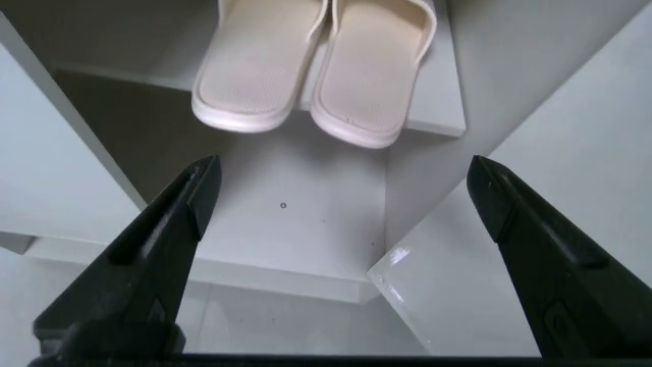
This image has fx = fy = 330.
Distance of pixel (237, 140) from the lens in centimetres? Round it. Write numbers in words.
forty-six centimetres
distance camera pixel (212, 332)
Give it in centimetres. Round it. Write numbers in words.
forty-six centimetres
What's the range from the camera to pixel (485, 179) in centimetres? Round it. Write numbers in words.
eleven centimetres
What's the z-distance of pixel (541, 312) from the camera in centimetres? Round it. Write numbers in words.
nine centimetres
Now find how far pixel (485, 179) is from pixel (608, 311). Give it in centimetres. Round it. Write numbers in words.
five centimetres
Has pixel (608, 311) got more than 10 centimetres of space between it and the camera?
no
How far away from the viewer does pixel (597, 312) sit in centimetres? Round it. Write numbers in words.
seven centimetres
